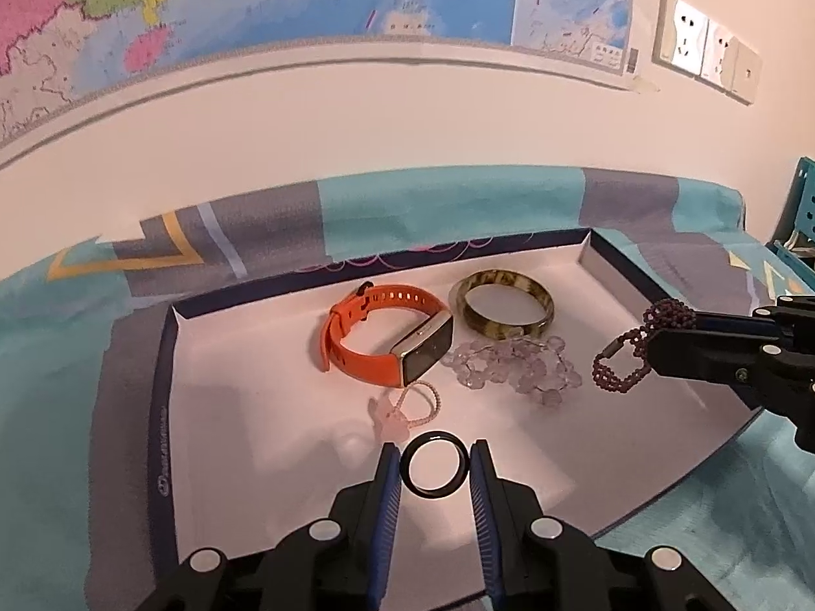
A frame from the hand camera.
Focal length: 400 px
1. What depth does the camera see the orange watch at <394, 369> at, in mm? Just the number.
186
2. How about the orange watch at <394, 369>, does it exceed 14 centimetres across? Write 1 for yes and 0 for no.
0
